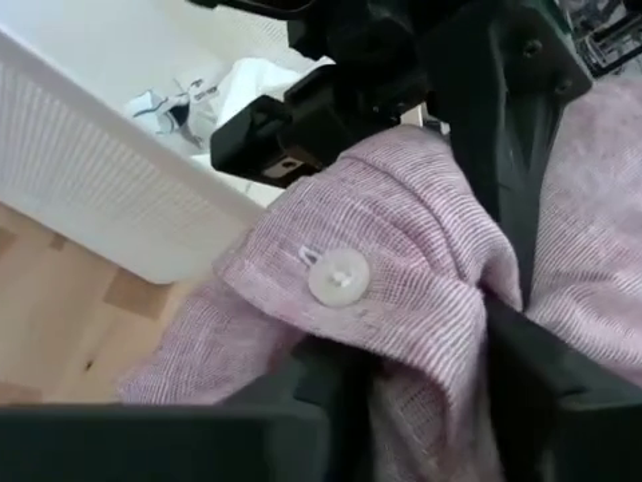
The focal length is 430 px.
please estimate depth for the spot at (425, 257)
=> 0.087 metres, roughly.
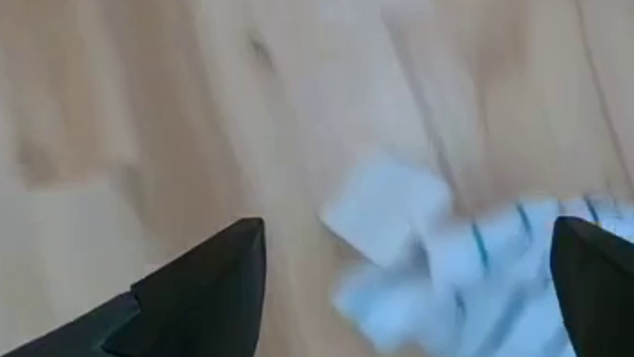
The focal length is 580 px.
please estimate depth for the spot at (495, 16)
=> 0.239 metres, roughly.
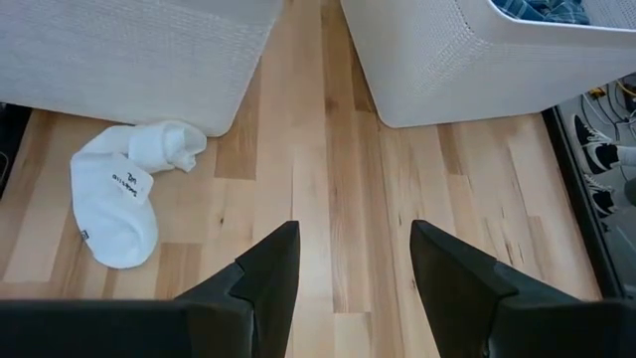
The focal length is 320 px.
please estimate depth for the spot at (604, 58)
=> 0.348 metres, roughly.
